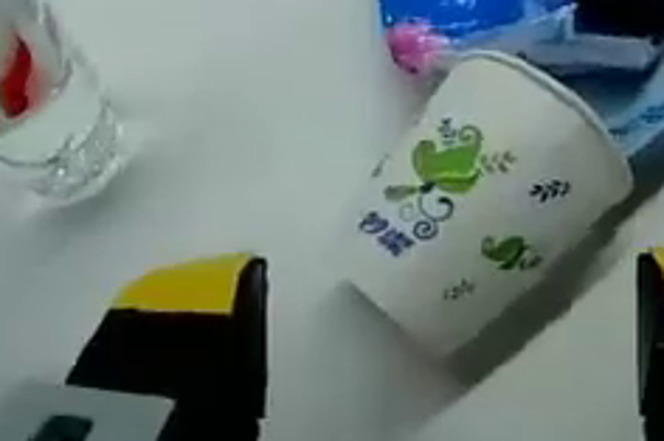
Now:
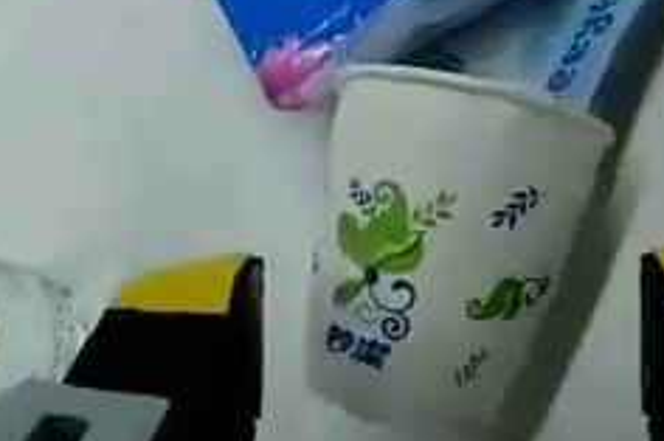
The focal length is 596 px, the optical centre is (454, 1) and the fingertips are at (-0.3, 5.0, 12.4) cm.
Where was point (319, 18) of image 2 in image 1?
[450, 19]
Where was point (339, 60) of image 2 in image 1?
[458, 49]
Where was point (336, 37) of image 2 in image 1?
[457, 39]
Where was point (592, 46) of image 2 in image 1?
[640, 128]
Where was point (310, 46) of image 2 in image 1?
[437, 34]
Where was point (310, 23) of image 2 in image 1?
[442, 20]
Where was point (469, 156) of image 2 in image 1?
[537, 137]
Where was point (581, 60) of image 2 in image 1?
[628, 134]
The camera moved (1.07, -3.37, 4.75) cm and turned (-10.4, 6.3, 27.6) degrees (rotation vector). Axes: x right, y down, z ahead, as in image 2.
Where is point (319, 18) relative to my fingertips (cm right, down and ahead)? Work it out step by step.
Same point in image 1: (450, 19)
Lens distortion: small
Without the rotation = (450, 19) rotated by (10.4, -6.3, -27.6) degrees = (369, -70)
Parallax in y = -70 - 18 = -88 px
Pixels from centre = -70 - 1 = -71 px
Depth = (focal length * move down - pixels from centre * move ahead) / parallax = (596 * (-3.37) - (-71) * 4.75) / (-88) = (-2008.52 - (-337.25)) / (-88) = -1671.27 / (-88) = 19.0 cm
Right of the camera = (x - centre x) * depth / focal length = (319 - 454) * 19.0 / 596 = -4.3 cm
Down from the camera = (y - centre y) * depth / focal length = (18 - 1) * 19.0 / 596 = 0.5 cm
From the fingertips = (right, down, depth) - fingertips = (-4.3, 0.5, 19.0) - (-0.3, 5.0, 12.4) = (-4.0, -4.5, 6.6) cm
Between the fingers? no
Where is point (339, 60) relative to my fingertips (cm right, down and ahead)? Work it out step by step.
Same point in image 1: (458, 49)
Lens distortion: small
Without the rotation = (458, 49) rotated by (10.4, -6.3, -27.6) degrees = (391, -47)
Parallax in y = -47 - 60 = -107 px
Pixels from centre = -47 - 1 = -48 px
Depth = (focal length * move down - pixels from centre * move ahead) / parallax = (596 * (-3.37) - (-48) * 4.75) / (-107) = (-2008.52 - (-228)) / (-107) = -1780.52 / (-107) = 16.6 cm
Right of the camera = (x - centre x) * depth / focal length = (339 - 454) * 16.6 / 596 = -3.2 cm
Down from the camera = (y - centre y) * depth / focal length = (60 - 1) * 16.6 / 596 = 1.6 cm
From the fingertips = (right, down, depth) - fingertips = (-3.2, 1.6, 16.6) - (-0.3, 5.0, 12.4) = (-2.9, -3.4, 4.2) cm
Between the fingers? no
